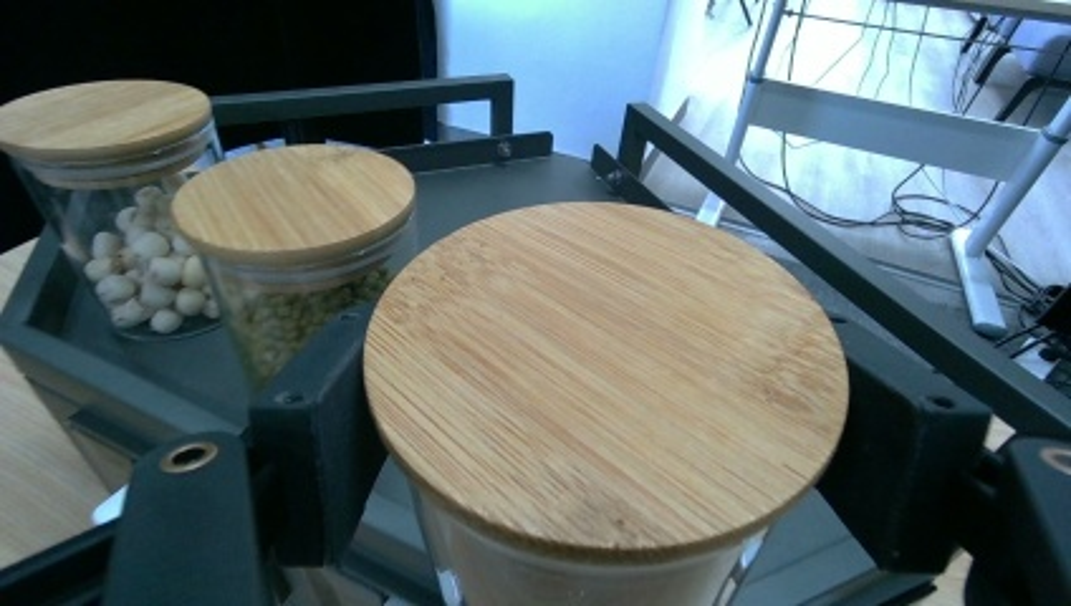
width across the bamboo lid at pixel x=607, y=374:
0.053 m
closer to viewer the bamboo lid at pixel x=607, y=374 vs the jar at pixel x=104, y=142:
The bamboo lid
